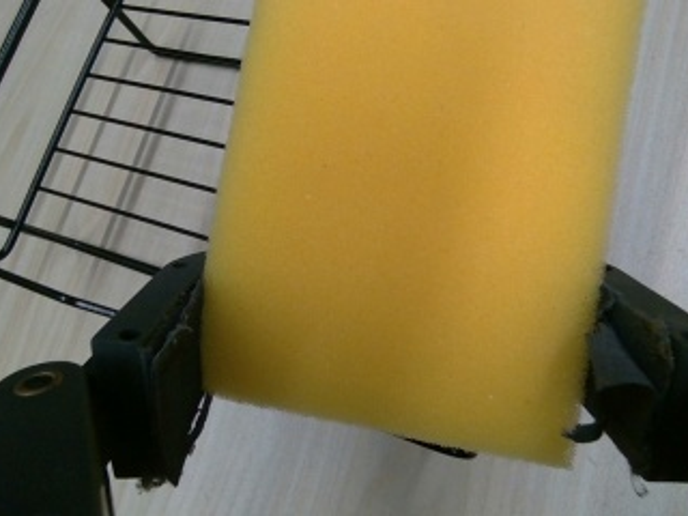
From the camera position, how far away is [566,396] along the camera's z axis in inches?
3.02

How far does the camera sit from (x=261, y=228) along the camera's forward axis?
0.08 m

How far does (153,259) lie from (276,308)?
0.16 m

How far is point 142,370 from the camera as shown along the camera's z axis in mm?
66

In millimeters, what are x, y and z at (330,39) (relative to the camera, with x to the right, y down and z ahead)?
(-2, -37, 80)

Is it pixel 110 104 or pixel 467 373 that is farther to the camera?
pixel 110 104

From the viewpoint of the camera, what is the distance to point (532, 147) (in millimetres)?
75

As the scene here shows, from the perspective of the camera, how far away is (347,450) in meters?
0.18

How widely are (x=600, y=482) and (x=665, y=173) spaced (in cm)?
11.5

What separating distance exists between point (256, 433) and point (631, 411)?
0.15 meters

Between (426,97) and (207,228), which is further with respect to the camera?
(207,228)

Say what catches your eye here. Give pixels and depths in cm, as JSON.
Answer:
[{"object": "sponge", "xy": [418, 216], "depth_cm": 7.7}]

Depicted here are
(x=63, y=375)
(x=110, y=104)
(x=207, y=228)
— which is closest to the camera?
(x=63, y=375)

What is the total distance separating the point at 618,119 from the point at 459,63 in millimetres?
28

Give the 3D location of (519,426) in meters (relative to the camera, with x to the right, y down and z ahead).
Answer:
(0.029, 0.028, 0.076)

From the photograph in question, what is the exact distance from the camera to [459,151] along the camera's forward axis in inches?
3.01

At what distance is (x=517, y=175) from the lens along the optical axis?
75 mm

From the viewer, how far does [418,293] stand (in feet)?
0.25
